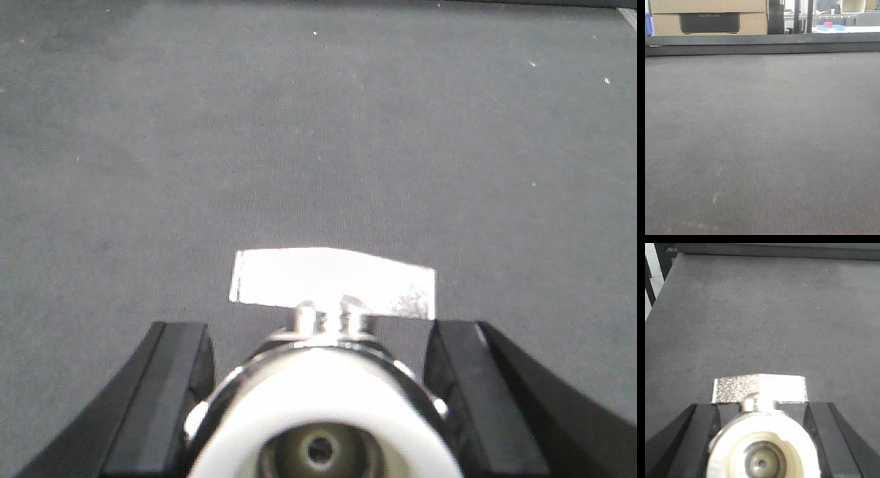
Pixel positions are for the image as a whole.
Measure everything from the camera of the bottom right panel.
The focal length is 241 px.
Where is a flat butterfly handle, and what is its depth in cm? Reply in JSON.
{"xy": [759, 389], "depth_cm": 11.3}
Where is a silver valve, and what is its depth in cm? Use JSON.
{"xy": [761, 439], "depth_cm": 9.5}
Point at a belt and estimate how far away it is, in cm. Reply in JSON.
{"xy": [778, 316], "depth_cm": 62.3}
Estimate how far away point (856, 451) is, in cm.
8.3
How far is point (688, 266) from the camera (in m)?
0.79
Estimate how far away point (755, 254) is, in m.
0.83
